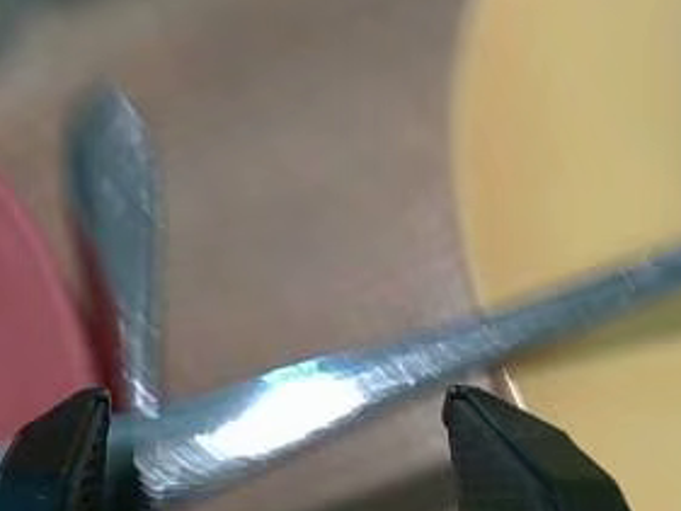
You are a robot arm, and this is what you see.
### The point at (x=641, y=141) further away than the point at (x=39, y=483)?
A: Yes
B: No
A: Yes

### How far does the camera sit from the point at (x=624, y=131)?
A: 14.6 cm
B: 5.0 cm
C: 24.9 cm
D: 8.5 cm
A: 14.6 cm

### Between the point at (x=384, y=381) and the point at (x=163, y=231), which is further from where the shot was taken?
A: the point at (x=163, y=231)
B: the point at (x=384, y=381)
A: the point at (x=163, y=231)

